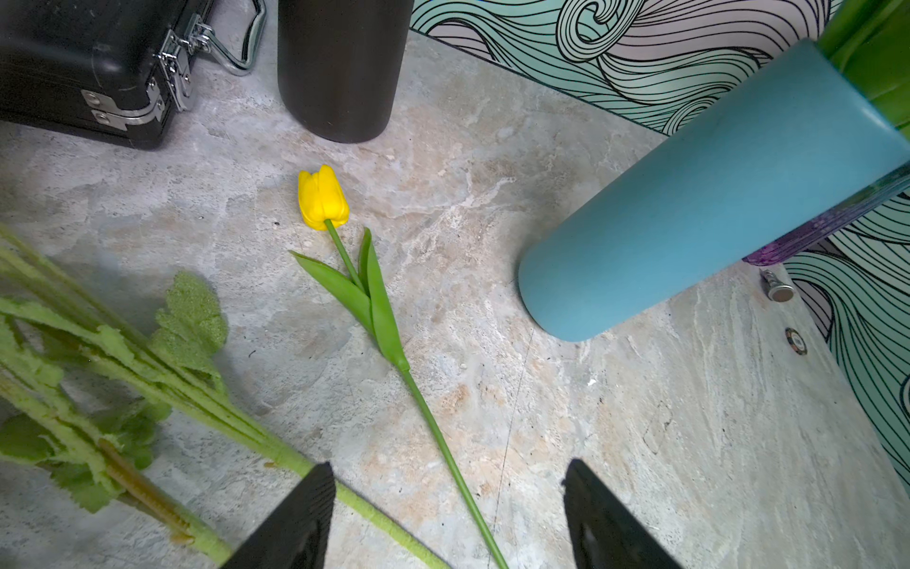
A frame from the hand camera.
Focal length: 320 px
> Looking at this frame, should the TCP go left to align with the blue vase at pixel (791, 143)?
no
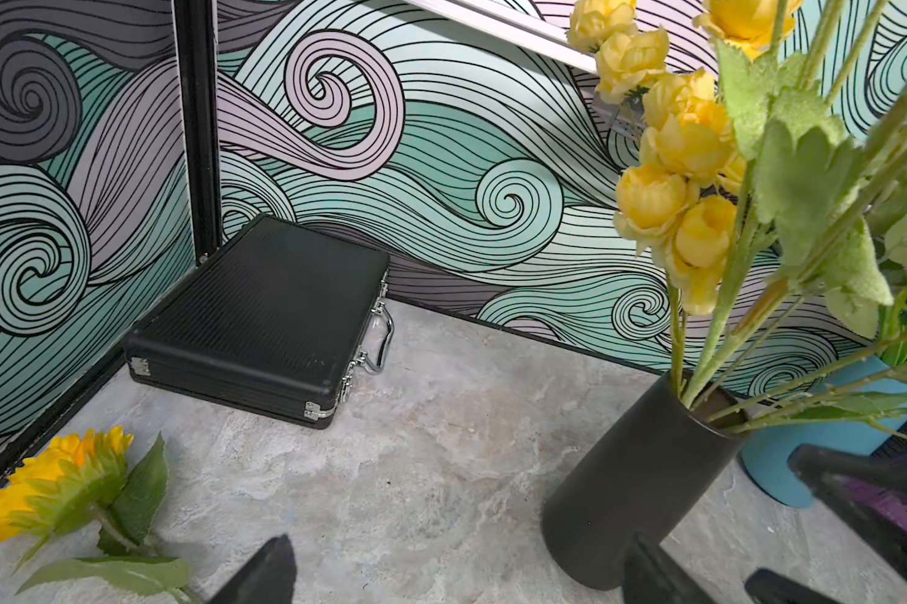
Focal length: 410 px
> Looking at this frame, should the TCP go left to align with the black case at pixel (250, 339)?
yes
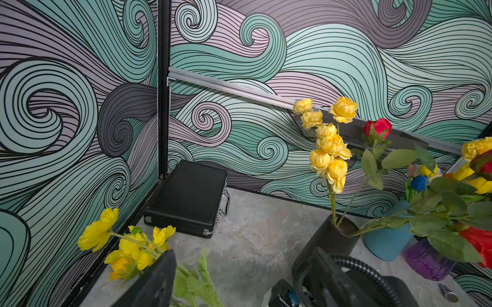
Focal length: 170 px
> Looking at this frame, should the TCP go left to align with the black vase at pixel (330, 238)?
no
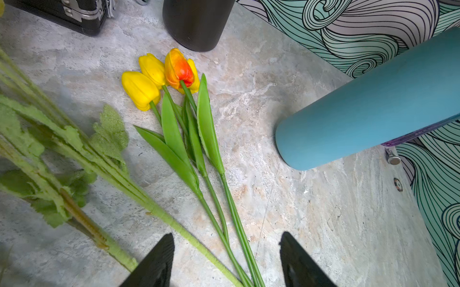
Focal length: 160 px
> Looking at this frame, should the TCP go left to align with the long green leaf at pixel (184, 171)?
yes
